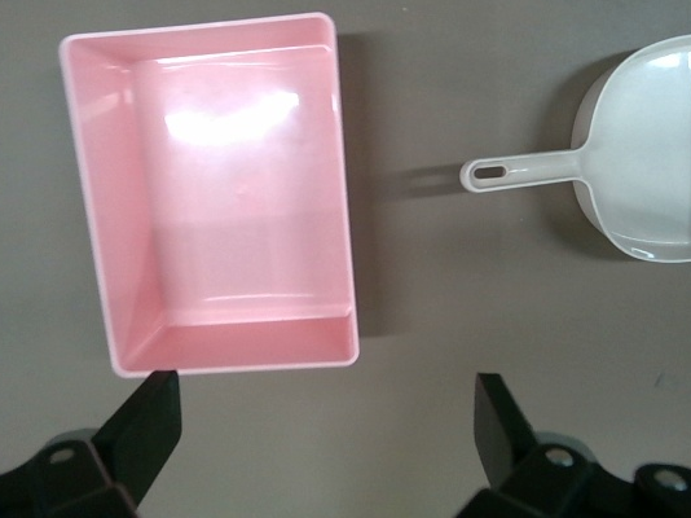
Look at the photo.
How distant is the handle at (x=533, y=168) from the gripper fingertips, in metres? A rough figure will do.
0.37 m
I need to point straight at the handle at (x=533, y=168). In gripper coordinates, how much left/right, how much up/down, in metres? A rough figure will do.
0.18 m right / 0.08 m up
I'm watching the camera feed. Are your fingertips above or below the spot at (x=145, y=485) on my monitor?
above
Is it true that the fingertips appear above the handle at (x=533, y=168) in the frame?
no
